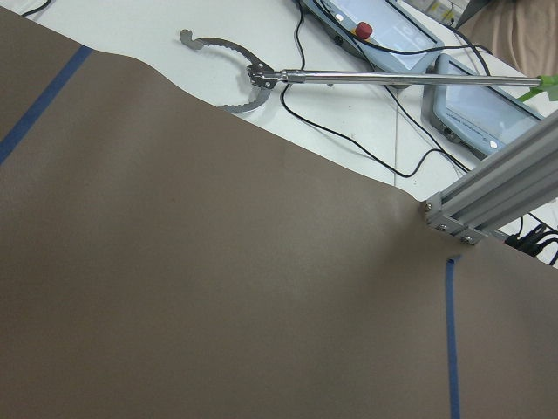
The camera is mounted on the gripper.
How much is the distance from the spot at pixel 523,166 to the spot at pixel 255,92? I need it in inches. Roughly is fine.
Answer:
14
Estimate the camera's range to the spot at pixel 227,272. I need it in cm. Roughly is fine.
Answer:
31
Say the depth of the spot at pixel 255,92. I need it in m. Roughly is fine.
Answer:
0.58
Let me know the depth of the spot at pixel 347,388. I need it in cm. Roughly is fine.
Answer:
31
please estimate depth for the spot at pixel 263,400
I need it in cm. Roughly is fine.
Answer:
28
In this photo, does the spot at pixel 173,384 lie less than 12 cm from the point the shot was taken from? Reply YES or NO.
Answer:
NO
